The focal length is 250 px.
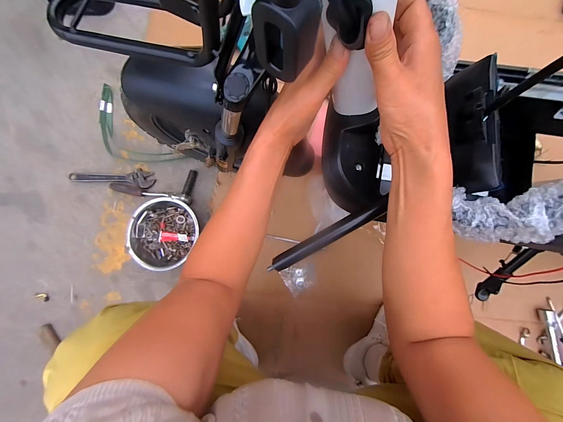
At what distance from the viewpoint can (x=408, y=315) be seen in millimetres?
275

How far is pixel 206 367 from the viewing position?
234 mm

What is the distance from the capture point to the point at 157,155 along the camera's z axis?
75.2cm

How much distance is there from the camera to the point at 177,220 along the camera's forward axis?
27.01 inches

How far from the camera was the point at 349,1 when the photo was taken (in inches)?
6.77

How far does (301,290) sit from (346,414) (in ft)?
1.404

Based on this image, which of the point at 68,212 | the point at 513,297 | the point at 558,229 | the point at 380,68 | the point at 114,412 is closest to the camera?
the point at 114,412

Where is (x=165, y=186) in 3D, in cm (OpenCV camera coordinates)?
(-34.2, -7.3, 73.0)

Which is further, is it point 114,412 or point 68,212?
point 68,212

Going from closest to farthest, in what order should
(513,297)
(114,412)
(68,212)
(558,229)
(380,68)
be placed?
(114,412) → (380,68) → (558,229) → (513,297) → (68,212)

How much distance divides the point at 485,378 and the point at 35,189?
1.096 meters

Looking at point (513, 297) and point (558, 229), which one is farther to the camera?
point (513, 297)

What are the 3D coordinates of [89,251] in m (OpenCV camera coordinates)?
(-0.553, 0.117, 0.716)

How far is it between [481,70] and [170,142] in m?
0.598

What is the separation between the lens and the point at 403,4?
208 mm

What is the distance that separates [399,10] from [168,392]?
1.201ft

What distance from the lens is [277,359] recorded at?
0.658 metres

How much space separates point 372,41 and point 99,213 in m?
0.821

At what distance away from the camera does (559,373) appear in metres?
0.243

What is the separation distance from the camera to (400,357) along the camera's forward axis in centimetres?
27.8

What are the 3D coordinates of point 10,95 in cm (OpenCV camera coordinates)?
(-88.6, -37.8, 81.0)

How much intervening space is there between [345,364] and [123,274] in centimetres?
63.6

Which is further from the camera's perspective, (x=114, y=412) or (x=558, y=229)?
(x=558, y=229)
